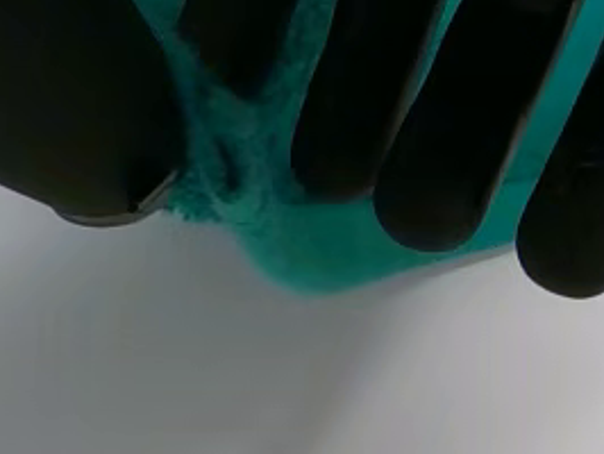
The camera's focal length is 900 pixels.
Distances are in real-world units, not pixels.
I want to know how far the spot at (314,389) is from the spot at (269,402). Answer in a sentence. They're about 1.3 cm apart.
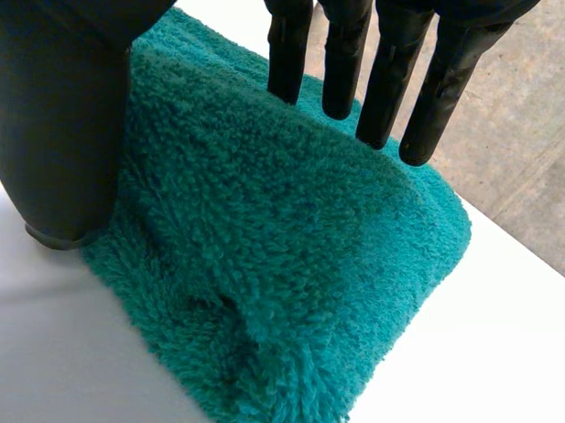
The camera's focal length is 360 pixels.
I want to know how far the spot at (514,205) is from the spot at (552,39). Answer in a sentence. They're about 25.3 cm apart.
